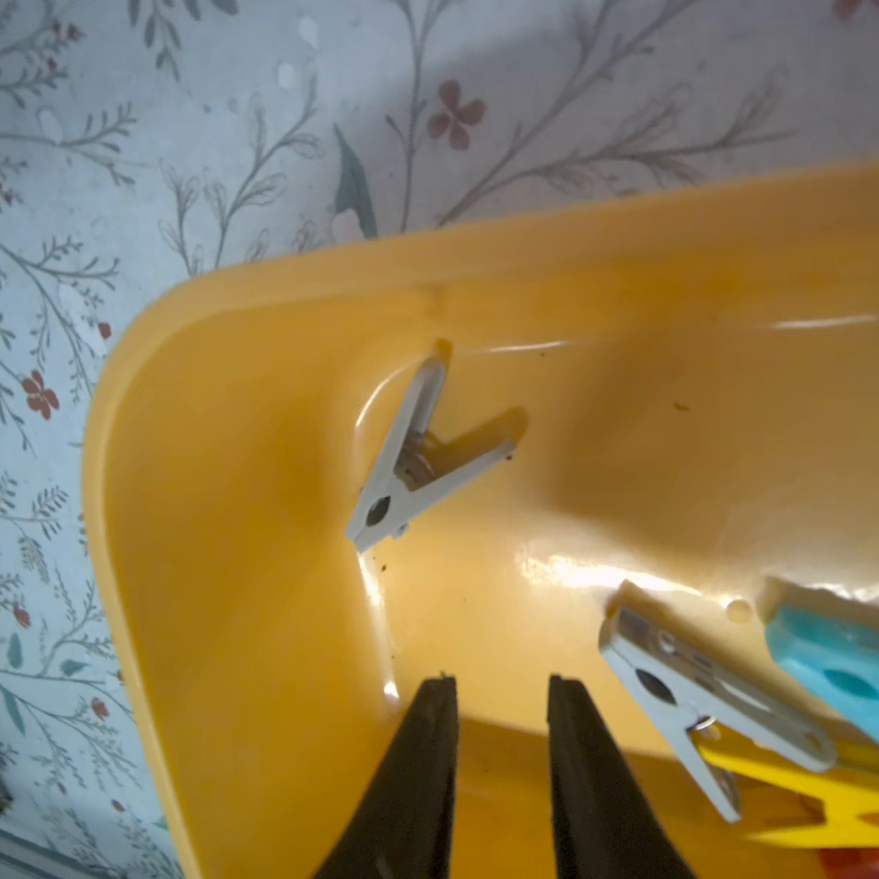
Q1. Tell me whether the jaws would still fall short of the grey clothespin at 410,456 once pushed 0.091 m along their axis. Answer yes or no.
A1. No

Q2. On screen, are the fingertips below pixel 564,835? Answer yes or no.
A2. No.

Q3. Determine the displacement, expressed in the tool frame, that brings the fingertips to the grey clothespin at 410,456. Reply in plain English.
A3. Measured from the fingertips in the tool frame, the grey clothespin at 410,456 lies 2.6 cm to the left, 2.2 cm up and 5.5 cm forward.

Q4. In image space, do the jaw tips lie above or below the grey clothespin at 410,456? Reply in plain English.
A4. The jaw tips appear below the grey clothespin at 410,456 in the picture.

